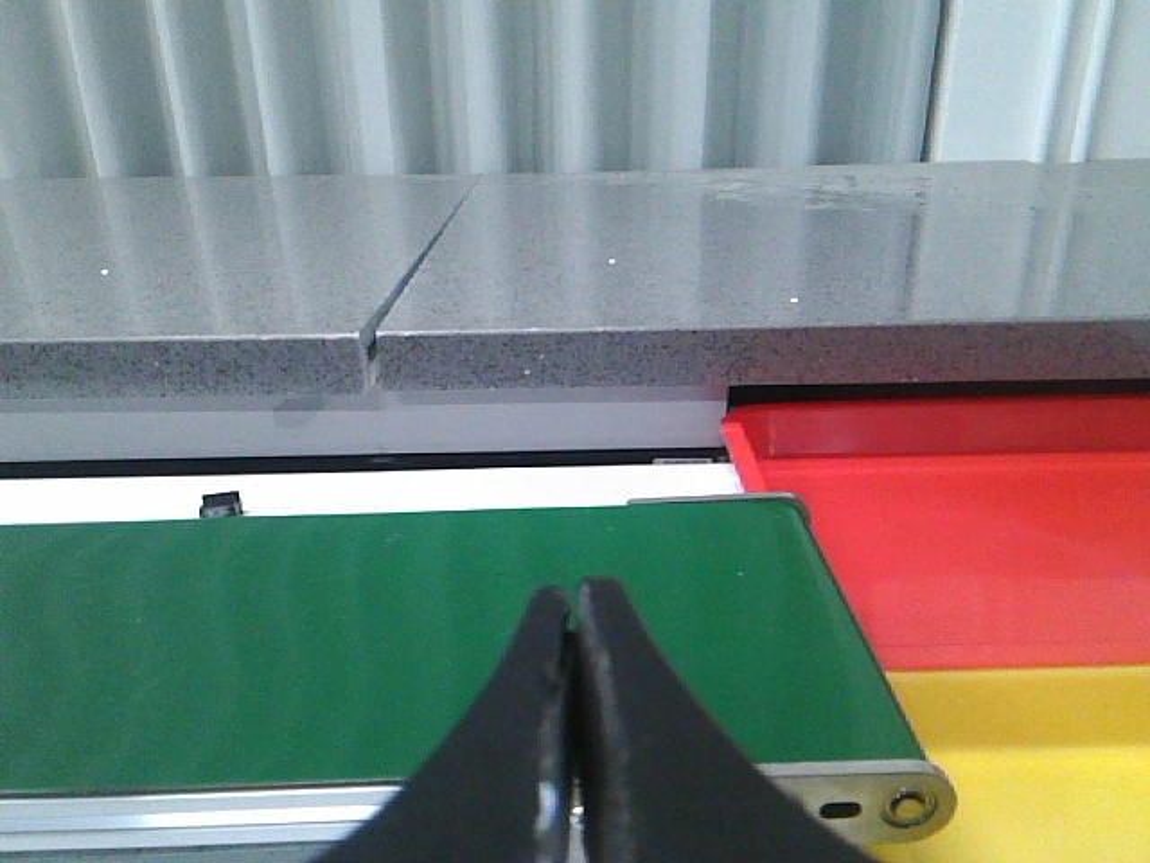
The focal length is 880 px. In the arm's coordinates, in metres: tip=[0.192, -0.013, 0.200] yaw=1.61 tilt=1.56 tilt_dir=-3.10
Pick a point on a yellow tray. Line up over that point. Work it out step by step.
Yellow tray: pixel (1044, 747)
Going straight down, the gripper lands: below the picture
Gap right in the picture: about 0.172 m
Gap up in the picture: about 0.174 m
Picture right, in the arm's axes = (cos(yaw), sin(yaw)) = (cos(1.61), sin(1.61)) = (-0.039, 0.999)
Picture up, in the arm's axes = (-sin(yaw), cos(yaw)) = (-0.999, -0.039)
Move = gap right * picture right + gap up * picture up = 0.172 * (-0.039, 0.999) + 0.174 * (-0.999, -0.039) = (-0.181, 0.165) m
Target = tip + move = (0.192, -0.013) + (-0.181, 0.165) = (0.011, 0.152) m
Length of the move = sqrt((-0.181)^2 + 0.165^2) = 0.245 m
Lined up before moving (within 0.02 m)? 0.245 >= 0.02, so no
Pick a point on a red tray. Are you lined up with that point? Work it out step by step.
Red tray: pixel (983, 522)
Going straight down, the gripper lands: below the picture
Gap right in the picture: about 0.220 m
Gap up in the picture: about 0.343 m
Picture right, in the arm's axes = (cos(yaw), sin(yaw)) = (cos(1.61), sin(1.61)) = (-0.039, 0.999)
Picture up, in the arm's axes = (-sin(yaw), cos(yaw)) = (-0.999, -0.039)
Move = gap right * picture right + gap up * picture up = 0.220 * (-0.039, 0.999) + 0.343 * (-0.999, -0.039) = (-0.351, 0.206) m
Target = tip + move = (0.192, -0.013) + (-0.351, 0.206) = (-0.159, 0.193) m
Length of the move = sqrt((-0.351)^2 + 0.206^2) = 0.407 m
Lined up (within 0.02 m)? 0.407 >= 0.02, so no
